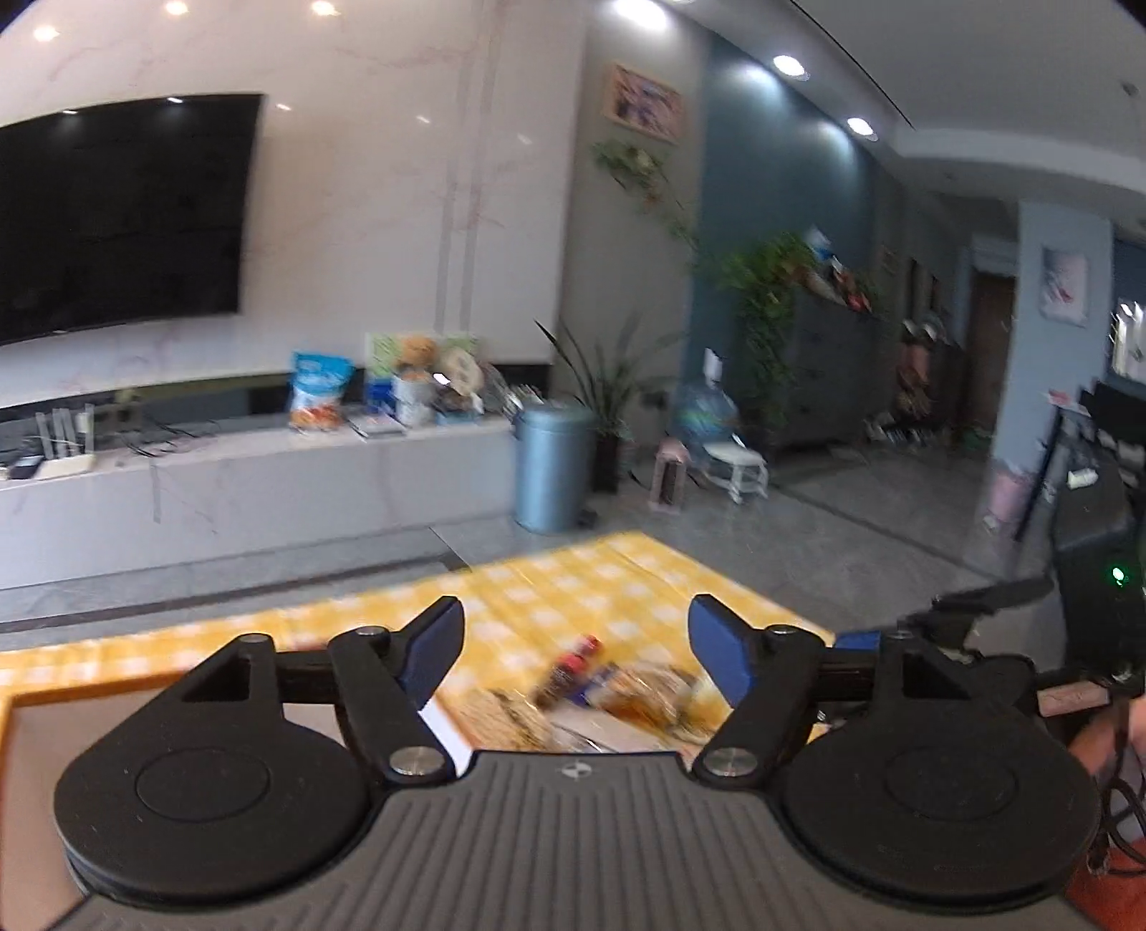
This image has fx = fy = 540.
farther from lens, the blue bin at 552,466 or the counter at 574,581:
the blue bin
